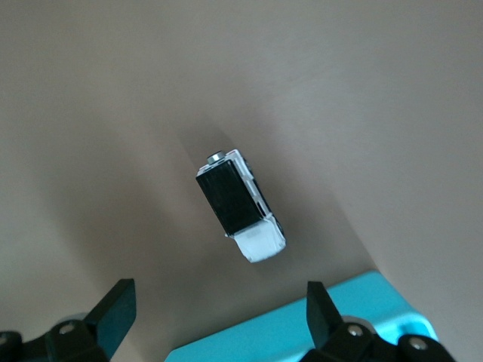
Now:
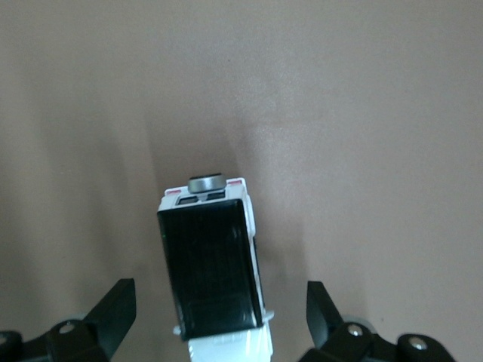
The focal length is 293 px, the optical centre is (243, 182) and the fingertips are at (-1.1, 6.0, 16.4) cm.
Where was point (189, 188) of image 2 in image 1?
[208, 163]
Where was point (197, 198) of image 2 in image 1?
[212, 166]
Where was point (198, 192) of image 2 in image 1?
[212, 163]
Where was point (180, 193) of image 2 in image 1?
[205, 166]
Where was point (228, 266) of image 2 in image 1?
[234, 192]
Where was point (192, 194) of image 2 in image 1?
[210, 165]
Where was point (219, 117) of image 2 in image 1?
[229, 113]
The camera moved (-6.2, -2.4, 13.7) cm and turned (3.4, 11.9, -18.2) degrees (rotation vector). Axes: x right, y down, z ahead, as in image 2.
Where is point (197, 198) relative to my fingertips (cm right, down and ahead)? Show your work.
Same point in image 1: (212, 166)
Lens distortion: small
With the camera's turn undone = (212, 166) rotated by (-3.4, -11.9, 18.2) degrees = (154, 164)
Shift in x = 154 - 197 = -43 px
Pixels from centre = 154 - 243 = -89 px
Depth = (focal length * move right - pixels from centre * move ahead) / shift = (293 * (-6.2) - (-89) * 13.7) / (-43) = (-1816.6 - (-1219.3)) / (-43) = -597.3 / (-43) = 13.9 cm
Right of the camera = (x - centre x) * depth / focal length = (197 - 243) * 13.9 / 293 = -2.2 cm
Down from the camera = (y - centre y) * depth / focal length = (198 - 182) * 13.9 / 293 = 0.8 cm
From the fingertips = (right, down, depth) - fingertips = (-2.2, 0.8, 13.9) - (-1.1, 6.0, 16.4) = (-1.1, -5.2, -2.5) cm
Between the fingers? no
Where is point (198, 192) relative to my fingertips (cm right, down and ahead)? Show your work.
Same point in image 1: (212, 163)
Lens distortion: small
With the camera's turn undone = (212, 163) rotated by (-3.4, -11.9, 18.2) degrees = (155, 161)
Shift in x = 155 - 198 = -43 px
Pixels from centre = 155 - 243 = -88 px
Depth = (focal length * move right - pixels from centre * move ahead) / shift = (293 * (-6.2) - (-88) * 13.7) / (-43) = (-1816.6 - (-1205.6)) / (-43) = -611 / (-43) = 14.2 cm
Right of the camera = (x - centre x) * depth / focal length = (198 - 243) * 14.2 / 293 = -2.2 cm
Down from the camera = (y - centre y) * depth / focal length = (192 - 182) * 14.2 / 293 = 0.5 cm
From the fingertips = (right, down, depth) - fingertips = (-2.2, 0.5, 14.2) - (-1.1, 6.0, 16.4) = (-1.1, -5.5, -2.2) cm
Between the fingers? no
